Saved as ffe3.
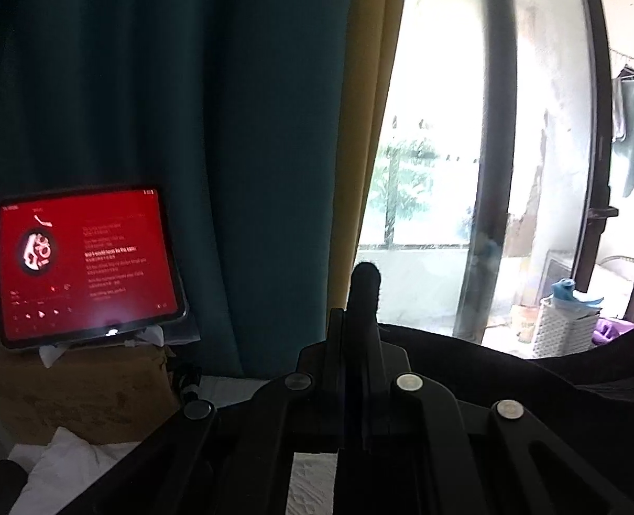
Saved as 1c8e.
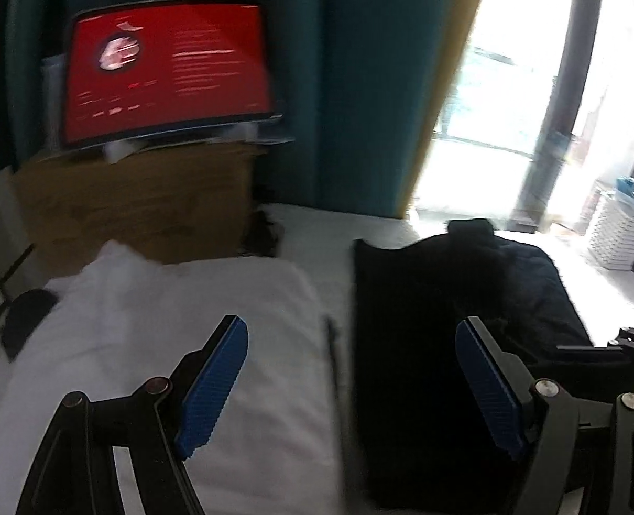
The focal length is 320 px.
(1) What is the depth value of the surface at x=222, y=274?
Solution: about 30.3 cm
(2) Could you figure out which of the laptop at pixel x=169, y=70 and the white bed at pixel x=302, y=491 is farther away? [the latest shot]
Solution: the laptop
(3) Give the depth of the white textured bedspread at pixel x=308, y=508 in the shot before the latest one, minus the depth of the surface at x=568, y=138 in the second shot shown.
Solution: -18.6 cm
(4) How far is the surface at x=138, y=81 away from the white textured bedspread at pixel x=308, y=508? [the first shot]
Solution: about 49.8 cm
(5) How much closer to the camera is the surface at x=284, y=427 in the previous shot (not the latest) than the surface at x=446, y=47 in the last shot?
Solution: 22.3 cm
